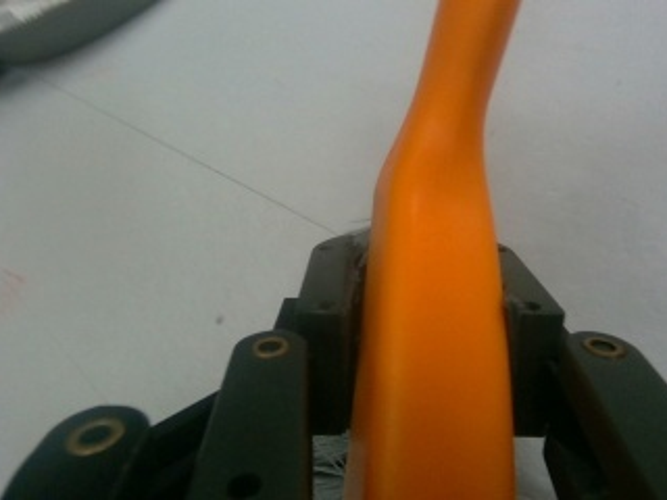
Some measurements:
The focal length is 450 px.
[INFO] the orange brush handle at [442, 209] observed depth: 89 mm.
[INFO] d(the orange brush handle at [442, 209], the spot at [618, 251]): 71 mm.
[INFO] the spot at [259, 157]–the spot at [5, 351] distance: 128 mm.
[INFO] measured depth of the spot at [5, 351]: 190 mm.
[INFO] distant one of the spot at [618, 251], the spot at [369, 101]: The spot at [369, 101].
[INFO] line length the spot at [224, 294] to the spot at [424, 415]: 113 mm.
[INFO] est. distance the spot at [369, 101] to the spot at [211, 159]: 74 mm.
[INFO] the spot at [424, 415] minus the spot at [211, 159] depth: -137 mm.
